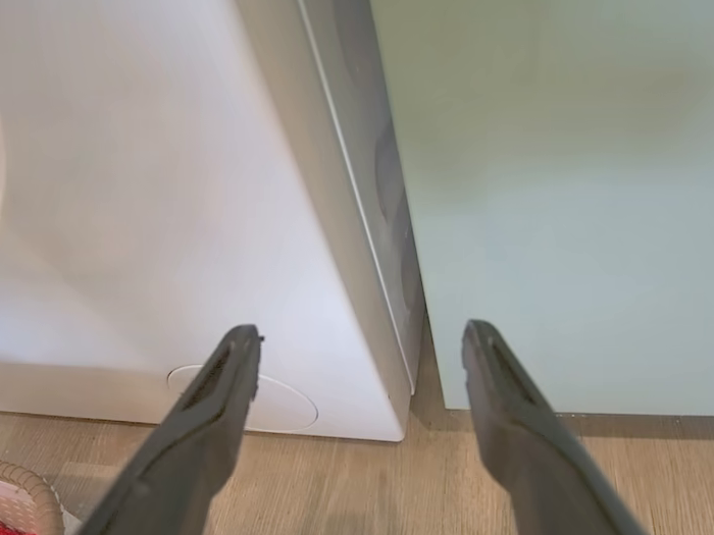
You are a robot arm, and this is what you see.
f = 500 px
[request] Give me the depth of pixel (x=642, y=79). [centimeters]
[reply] Estimated at 14.7 cm.
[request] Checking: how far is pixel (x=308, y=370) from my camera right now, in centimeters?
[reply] 31.3 cm, roughly.
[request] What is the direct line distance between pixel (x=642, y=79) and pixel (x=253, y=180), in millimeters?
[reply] Best guess: 136 mm.
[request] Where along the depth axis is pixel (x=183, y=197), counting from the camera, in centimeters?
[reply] It's roughly 20.8 cm from the lens.
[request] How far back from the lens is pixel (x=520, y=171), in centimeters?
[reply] The depth is 18.0 cm.
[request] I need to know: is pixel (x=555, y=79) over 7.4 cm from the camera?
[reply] Yes.
